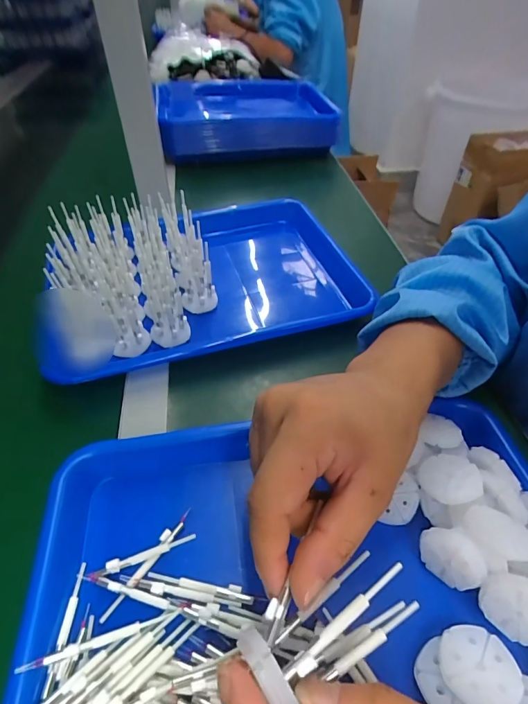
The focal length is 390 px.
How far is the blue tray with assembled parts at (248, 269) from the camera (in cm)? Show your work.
Endpoints: (35, 347), (359, 270)
Actual size ≈ 37.3 cm
Apparent size = √((359 - 35)² + (347 - 270)²) = 333 px
Distance from the camera = focal length × actual size / apparent size = 390 × 37.3 / 333 = 43.7 cm
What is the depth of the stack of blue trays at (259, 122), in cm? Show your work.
Endpoints: (158, 124), (339, 111)
Actual size ≈ 35.6 cm
Apparent size = √((339 - 158)² + (124 - 111)²) = 181 px
Distance from the camera = focal length × actual size / apparent size = 390 × 35.6 / 181 = 76.7 cm
